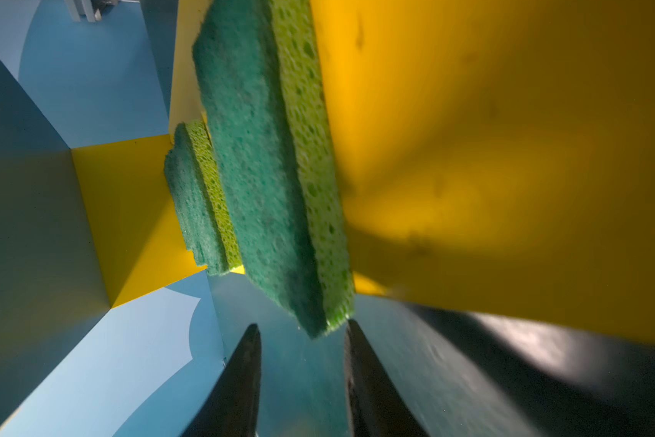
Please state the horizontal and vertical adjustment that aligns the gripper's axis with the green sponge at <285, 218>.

left 0.1 inches, up 1.5 inches

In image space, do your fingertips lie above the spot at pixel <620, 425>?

yes

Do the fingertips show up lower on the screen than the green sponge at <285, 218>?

yes

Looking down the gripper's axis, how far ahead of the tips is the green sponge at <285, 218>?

0.5 inches

